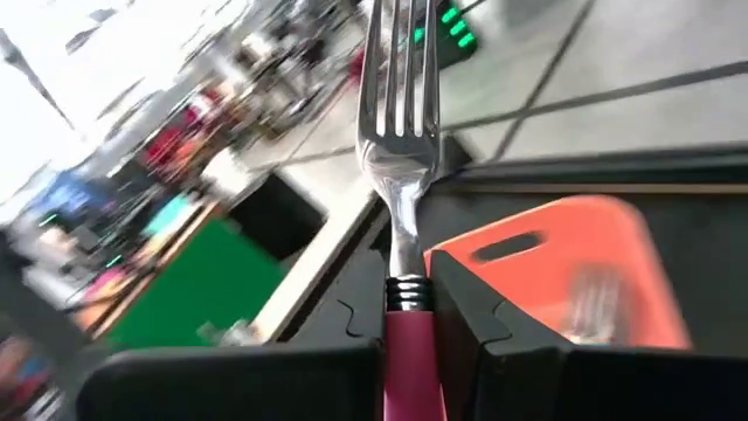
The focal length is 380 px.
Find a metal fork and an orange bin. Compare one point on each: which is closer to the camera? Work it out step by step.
Metal fork: pixel (399, 156), depth ≈ 12.4 cm
Orange bin: pixel (588, 228), depth ≈ 21.2 cm
Compare the depths: 12.4 < 21.2
Closer to the camera: metal fork
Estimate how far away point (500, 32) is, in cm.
316.5
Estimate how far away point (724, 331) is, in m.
0.194
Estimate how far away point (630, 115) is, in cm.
155.3
